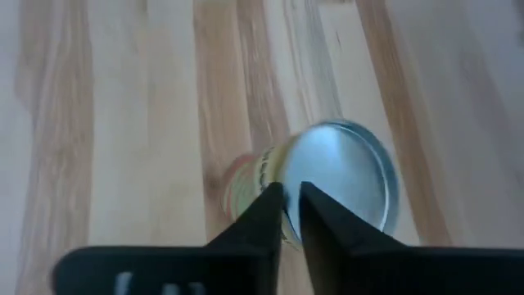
The can located at (333, 156) is the target. How far do I shift sideways and vertically to align? Answer in centimetres. Roughly is fine.
2 to the right; 1 up
Along the tool's pointing axis, how far past the tip is the can located at (333, 156)? Answer in centimetres. Roughly is fine.
2
